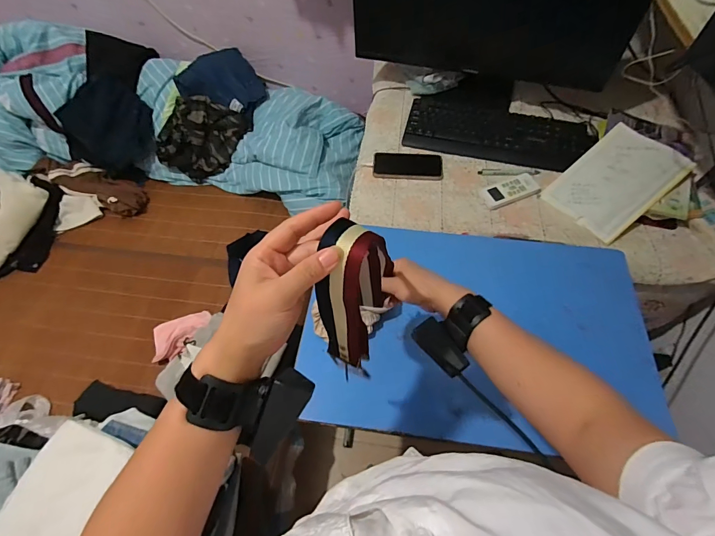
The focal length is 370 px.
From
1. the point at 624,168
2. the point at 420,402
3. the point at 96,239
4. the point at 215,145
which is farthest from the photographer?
the point at 215,145

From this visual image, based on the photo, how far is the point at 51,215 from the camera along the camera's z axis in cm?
123.6

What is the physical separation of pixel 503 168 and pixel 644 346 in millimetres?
476

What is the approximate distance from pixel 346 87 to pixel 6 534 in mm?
1486

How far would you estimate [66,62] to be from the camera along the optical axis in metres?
1.262

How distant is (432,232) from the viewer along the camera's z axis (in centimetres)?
81.5

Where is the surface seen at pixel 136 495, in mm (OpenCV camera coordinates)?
(-155, 159, 260)

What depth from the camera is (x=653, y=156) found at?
0.773 m

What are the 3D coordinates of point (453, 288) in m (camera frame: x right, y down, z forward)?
(0.117, 0.025, 0.454)

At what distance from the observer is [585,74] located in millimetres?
887

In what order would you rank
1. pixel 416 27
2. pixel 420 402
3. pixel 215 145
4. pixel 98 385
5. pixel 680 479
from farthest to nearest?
pixel 215 145 > pixel 416 27 > pixel 98 385 > pixel 420 402 > pixel 680 479

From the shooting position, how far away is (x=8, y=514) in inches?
20.78

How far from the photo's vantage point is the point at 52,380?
956 mm

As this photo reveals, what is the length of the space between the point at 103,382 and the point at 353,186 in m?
0.816

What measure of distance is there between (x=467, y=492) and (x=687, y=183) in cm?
90.6

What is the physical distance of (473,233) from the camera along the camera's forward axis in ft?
2.625

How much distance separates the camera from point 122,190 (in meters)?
1.246

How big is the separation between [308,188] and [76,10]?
3.598ft

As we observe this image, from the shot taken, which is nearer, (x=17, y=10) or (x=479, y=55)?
(x=479, y=55)

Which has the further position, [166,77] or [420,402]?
[166,77]

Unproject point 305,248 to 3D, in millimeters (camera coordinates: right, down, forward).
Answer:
(-42, -15, 301)

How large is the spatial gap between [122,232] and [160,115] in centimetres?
42.8

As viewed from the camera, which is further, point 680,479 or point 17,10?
point 17,10
